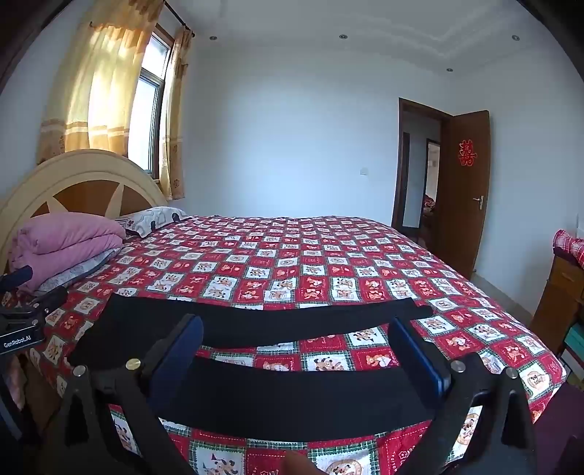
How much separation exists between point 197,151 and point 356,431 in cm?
274.0

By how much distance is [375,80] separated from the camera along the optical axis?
199.0cm

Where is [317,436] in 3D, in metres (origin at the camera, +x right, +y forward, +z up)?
(0.032, 0.233, -0.257)

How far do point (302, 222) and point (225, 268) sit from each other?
87.9cm

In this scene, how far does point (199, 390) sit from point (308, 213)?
2.377 metres

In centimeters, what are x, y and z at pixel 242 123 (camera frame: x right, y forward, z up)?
(-57.3, 216.9, 143.4)

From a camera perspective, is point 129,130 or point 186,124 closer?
point 129,130

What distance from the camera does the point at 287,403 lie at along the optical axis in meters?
0.287

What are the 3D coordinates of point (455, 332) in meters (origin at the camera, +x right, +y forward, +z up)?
(0.366, 0.387, -0.183)

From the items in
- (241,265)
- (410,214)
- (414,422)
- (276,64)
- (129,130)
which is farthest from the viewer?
(410,214)

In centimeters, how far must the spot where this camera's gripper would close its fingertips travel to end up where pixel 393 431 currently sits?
27.8

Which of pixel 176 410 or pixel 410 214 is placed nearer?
pixel 176 410

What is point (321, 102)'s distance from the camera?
211.3 centimetres

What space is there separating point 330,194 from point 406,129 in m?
2.598

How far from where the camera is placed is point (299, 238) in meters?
1.147

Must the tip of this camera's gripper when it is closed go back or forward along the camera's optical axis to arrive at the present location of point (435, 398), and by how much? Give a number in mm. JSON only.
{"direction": "back", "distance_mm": 70}

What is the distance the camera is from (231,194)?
2435 millimetres

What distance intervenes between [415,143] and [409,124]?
0.386 metres

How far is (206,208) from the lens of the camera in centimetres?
247.5

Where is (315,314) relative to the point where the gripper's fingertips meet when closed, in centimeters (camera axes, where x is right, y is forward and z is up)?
(5.1, 39.8, -11.4)

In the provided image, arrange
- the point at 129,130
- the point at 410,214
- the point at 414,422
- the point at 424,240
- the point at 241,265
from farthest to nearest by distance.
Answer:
the point at 410,214 > the point at 424,240 > the point at 129,130 > the point at 241,265 > the point at 414,422

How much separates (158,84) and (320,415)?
2.464m

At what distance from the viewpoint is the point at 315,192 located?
246.9cm

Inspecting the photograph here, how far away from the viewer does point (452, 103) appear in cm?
200.1

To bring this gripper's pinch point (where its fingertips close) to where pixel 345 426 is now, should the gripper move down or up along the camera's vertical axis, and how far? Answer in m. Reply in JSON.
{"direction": "down", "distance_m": 0.214}

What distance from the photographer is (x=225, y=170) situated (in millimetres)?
2341
